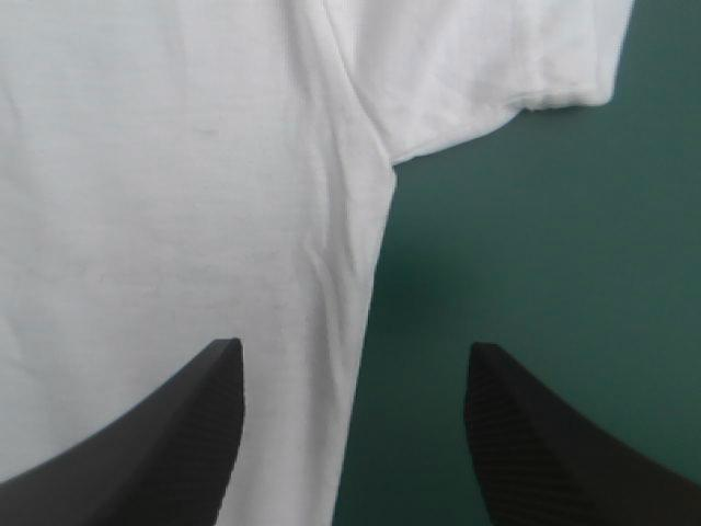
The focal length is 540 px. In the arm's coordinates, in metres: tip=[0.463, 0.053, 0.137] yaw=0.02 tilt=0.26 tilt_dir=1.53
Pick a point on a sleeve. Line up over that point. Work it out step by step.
Sleeve: at (515, 55)
Where the gripper would land: (349, 315)
Gap right in the image: about 0.051 m
Gap up in the image: about 0.086 m
Image right, in the arm's axes = (cos(yaw), sin(yaw)) = (cos(0.02), sin(0.02)) = (1.000, 0.020)
Image up, in the arm's axes = (-sin(yaw), cos(yaw)) = (-0.020, 1.000)
Move = gap right * image right + gap up * image up = 0.051 * (1.000, 0.020) + 0.086 * (-0.020, 1.000) = (0.049, 0.087) m
Goal = tip + move = (0.463, 0.053) + (0.049, 0.087) = (0.512, 0.140) m
Distance to move = sqrt(0.049^2 + 0.087^2) = 0.100 m
Lined up before the move (within 0.02 m)? 0.100 >= 0.02, so no
